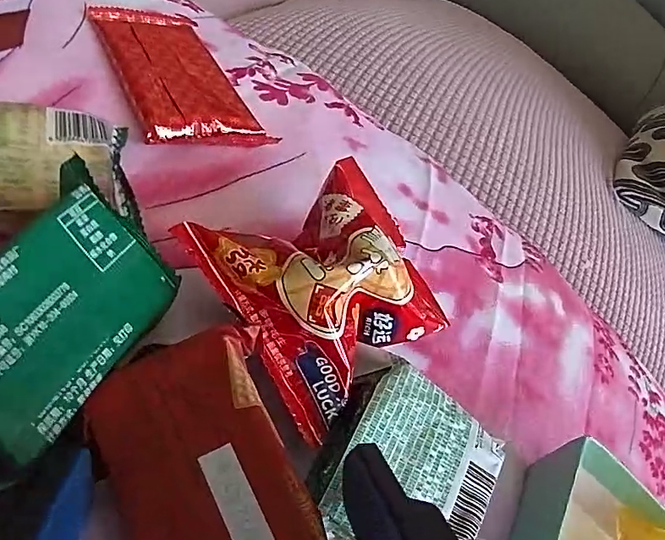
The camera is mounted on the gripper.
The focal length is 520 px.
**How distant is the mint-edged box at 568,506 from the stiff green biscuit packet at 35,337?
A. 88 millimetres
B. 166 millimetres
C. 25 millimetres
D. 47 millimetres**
B. 166 millimetres

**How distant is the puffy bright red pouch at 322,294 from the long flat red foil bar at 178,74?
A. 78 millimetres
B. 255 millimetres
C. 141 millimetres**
C. 141 millimetres

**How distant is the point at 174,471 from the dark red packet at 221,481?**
11 millimetres

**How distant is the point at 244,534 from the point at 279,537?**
7 millimetres

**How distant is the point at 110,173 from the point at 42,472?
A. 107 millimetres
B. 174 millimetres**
A. 107 millimetres

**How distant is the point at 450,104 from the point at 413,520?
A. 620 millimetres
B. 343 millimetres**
B. 343 millimetres

